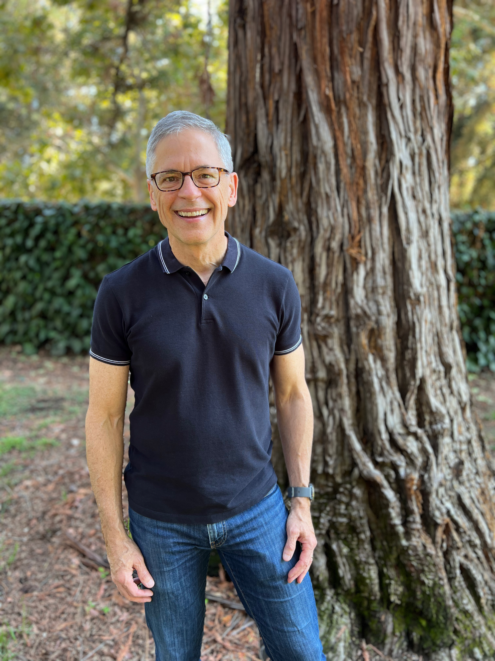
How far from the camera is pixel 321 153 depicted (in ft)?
6.81

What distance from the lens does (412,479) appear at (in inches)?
81.4

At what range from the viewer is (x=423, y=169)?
7.15 feet

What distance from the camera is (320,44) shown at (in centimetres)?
206

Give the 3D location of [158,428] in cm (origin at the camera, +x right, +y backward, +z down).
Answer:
(-25, -136, 28)

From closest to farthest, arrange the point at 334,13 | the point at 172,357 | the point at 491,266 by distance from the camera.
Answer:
the point at 172,357 → the point at 334,13 → the point at 491,266

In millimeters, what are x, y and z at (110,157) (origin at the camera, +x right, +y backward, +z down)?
(-3133, -11047, -3950)

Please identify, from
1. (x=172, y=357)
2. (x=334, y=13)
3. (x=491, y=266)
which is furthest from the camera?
(x=491, y=266)

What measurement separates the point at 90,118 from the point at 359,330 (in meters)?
11.4

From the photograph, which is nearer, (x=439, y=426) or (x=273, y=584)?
(x=273, y=584)

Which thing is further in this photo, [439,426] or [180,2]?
[180,2]

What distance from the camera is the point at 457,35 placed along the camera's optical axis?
685cm

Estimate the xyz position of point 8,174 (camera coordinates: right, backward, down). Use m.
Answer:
(-5.67, -11.42, -3.68)

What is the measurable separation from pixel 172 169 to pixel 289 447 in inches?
37.6

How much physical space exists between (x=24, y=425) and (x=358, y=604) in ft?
10.8

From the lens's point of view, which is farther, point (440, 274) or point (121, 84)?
point (121, 84)

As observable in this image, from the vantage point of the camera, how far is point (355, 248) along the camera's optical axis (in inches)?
82.5

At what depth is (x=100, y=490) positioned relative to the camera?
1411 mm

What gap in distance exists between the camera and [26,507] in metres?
2.99

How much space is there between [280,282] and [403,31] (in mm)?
1420

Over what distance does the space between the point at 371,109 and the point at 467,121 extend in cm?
1018

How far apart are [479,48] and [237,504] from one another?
37.3 feet

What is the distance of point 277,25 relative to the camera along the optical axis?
213cm
